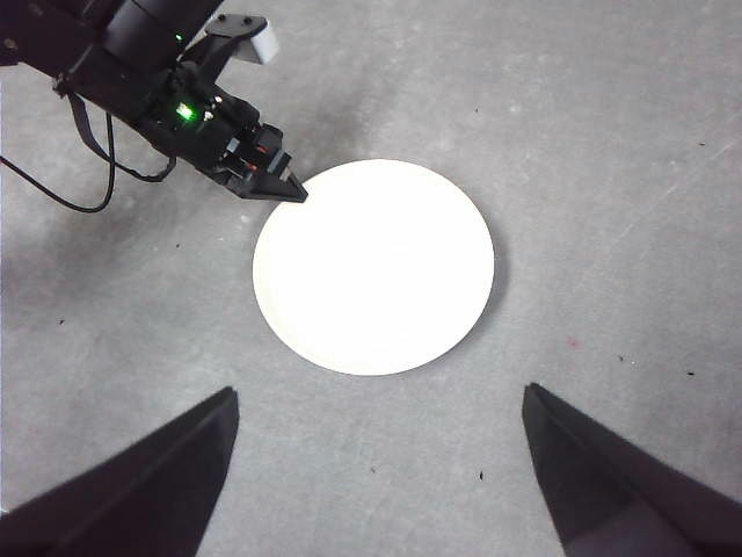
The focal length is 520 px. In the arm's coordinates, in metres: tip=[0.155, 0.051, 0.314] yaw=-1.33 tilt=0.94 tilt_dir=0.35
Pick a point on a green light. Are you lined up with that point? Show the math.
Green light: pixel (187, 113)
Where the gripper would land, going straight down: (433, 539)
Offset right in the picture ≈ -0.160 m
Offset up in the picture ≈ 0.260 m
Picture right, in the arm's axes = (cos(yaw), sin(yaw)) = (cos(-1.33), sin(-1.33)) = (0.238, -0.971)
Picture up, in the arm's axes = (-sin(yaw), cos(yaw)) = (0.971, 0.238)
Move = offset right × picture right + offset up × picture up = -0.160 × (0.238, -0.971) + 0.260 × (0.971, 0.238) = (0.214, 0.217) m
New position = tip + move = (0.155, 0.051) + (0.214, 0.217) = (0.369, 0.268) m
Length of the move = √(0.214² + 0.217²) = 0.305 m
Lined up (within 0.02 m)? 0.305 ≥ 0.02, so no
